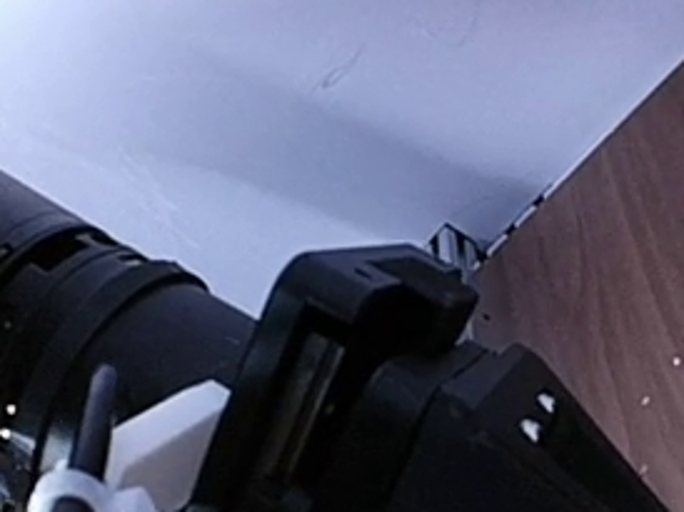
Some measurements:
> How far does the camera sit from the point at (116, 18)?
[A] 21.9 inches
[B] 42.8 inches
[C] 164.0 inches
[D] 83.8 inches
[A]
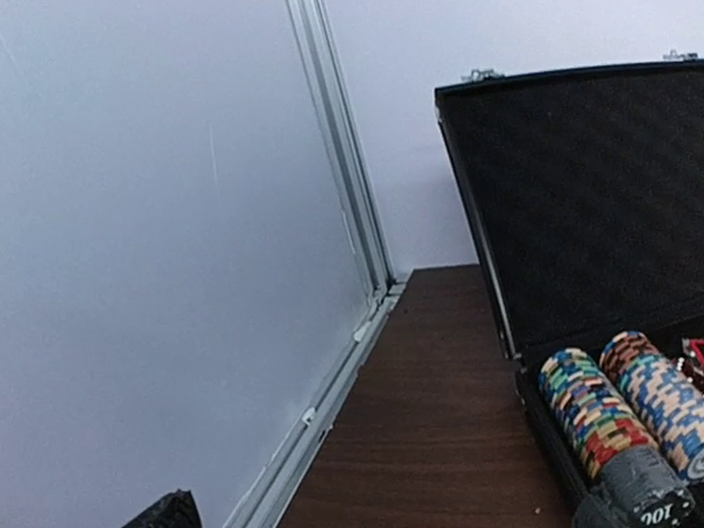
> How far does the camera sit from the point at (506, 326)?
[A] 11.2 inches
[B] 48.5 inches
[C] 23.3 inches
[A]
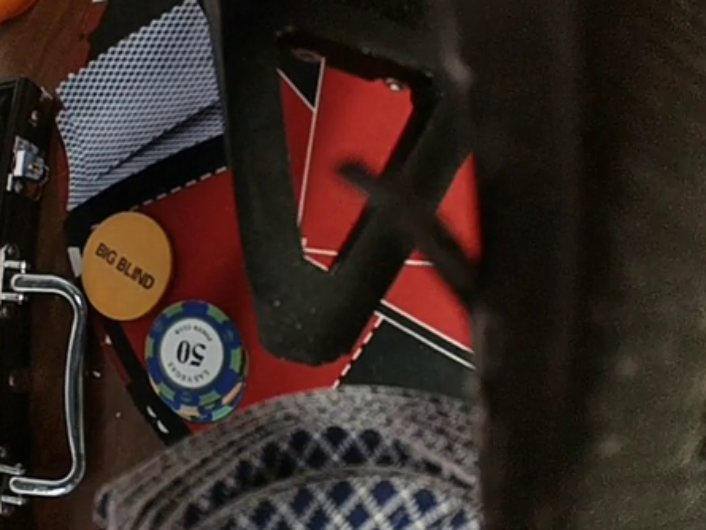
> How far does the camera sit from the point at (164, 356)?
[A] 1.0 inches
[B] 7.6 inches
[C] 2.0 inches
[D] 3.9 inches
[B]
